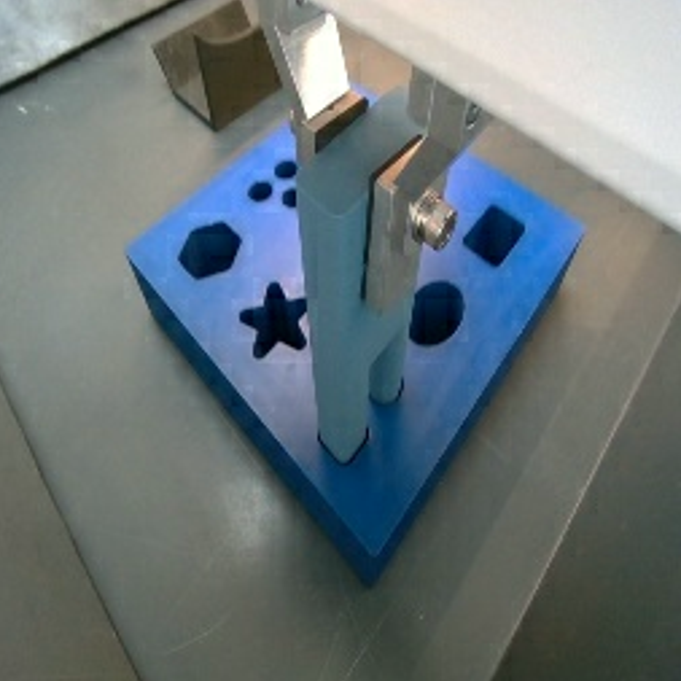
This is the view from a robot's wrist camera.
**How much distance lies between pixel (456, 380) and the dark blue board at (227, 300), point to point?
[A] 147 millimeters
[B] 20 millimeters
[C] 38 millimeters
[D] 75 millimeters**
[A]

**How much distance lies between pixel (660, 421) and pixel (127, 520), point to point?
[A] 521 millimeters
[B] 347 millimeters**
[B]

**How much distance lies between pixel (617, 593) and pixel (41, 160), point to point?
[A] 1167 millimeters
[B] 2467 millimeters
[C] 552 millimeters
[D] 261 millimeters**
[C]

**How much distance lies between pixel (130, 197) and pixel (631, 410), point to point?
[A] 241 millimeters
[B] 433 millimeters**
[B]

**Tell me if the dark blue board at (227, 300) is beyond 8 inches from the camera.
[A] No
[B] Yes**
[B]

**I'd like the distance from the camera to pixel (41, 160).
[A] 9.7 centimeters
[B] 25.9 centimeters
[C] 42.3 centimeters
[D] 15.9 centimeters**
[C]

